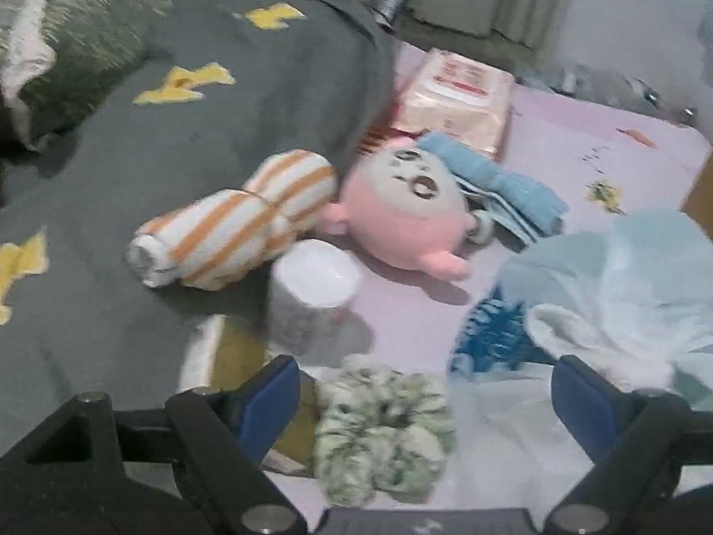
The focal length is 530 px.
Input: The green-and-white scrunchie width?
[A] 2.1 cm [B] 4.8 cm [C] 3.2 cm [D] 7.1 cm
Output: [D]
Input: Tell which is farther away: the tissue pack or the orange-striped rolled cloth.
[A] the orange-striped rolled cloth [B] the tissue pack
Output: [B]
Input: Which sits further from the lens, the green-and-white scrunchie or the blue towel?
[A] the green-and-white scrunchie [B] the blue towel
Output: [B]
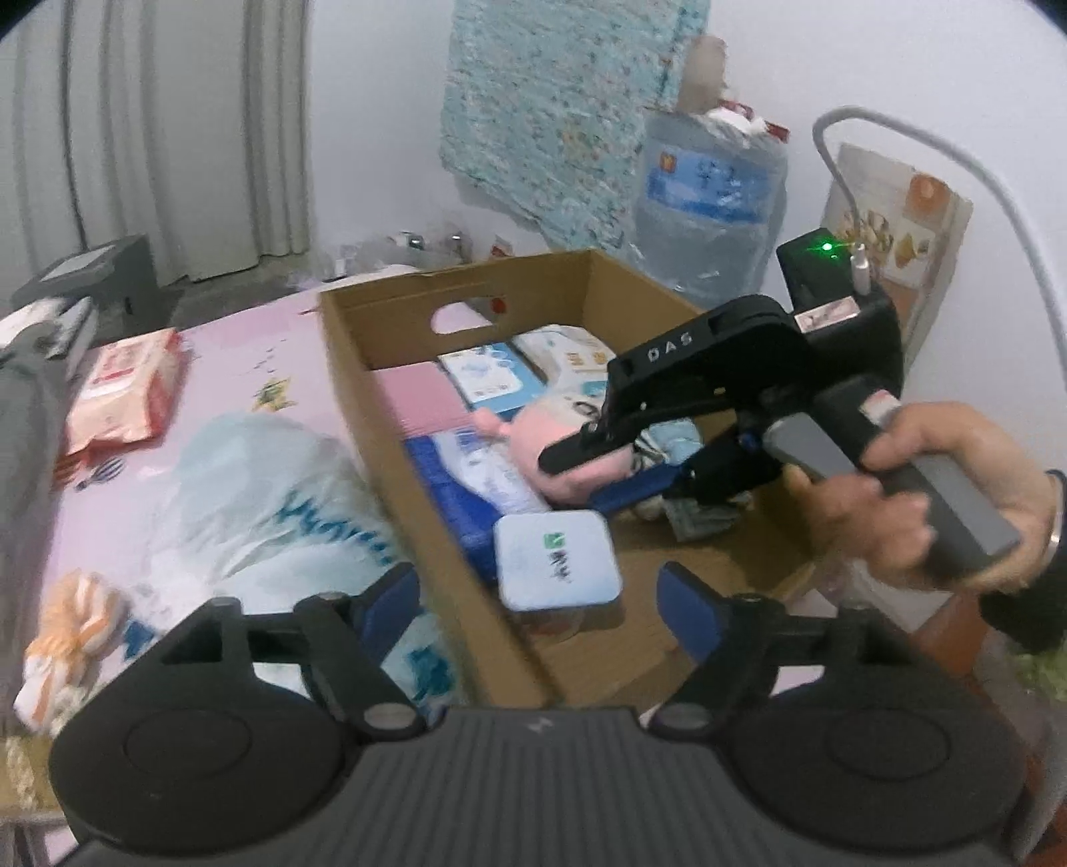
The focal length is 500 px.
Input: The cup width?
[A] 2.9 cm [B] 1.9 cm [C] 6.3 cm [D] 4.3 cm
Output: [C]
